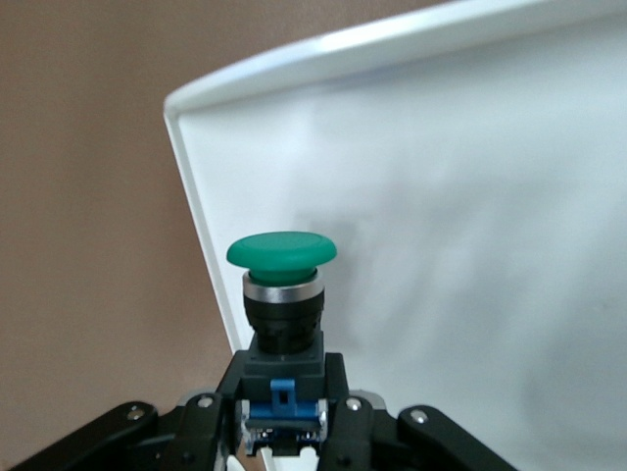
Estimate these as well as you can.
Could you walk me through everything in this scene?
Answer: A green mushroom-shaped push button with a metallic ring and a black body is held between the black jaws of a gripper at the bottom of the view. Behind it is a large white tray-like object with a raised rim. The rest of the background is a plain brown surface.
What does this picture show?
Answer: It shows a black gripper holding a green push button in front of a white, rimmed tray-like object and a brown surface.
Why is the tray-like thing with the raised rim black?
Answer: It isn't black; it's white.
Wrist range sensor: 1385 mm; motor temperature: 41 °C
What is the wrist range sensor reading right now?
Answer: 1385 mm
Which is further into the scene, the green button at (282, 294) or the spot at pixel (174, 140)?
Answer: The spot at pixel (174, 140)
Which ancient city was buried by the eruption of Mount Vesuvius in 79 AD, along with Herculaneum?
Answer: Pompeii
